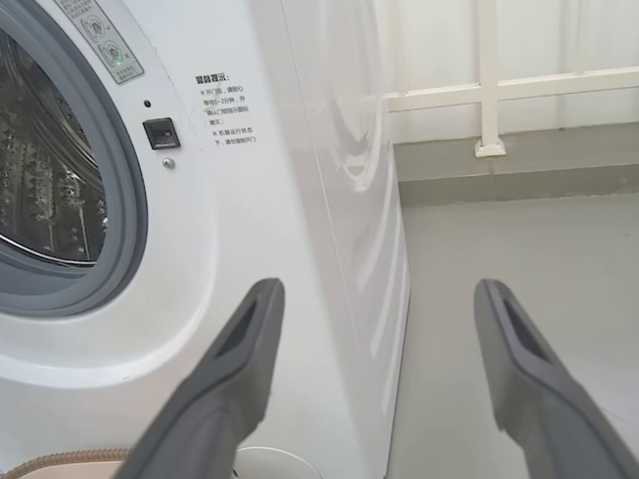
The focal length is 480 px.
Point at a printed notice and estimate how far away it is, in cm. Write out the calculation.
Pixel: (222, 95)
Endpoints: (218, 73), (235, 145)
Span in pixels = sqrt((235 - 218)**2 + (145 - 73)**2) = 74 px
Physical span ~ 4.5 cm
Depth = focal length * physical span / span in pixels = 480 * 4.5 / 74 = 29.2 cm
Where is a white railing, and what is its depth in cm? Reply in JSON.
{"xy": [596, 82], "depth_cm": 112.2}
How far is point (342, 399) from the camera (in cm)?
43.7
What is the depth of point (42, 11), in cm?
31.4
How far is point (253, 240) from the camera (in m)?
0.357
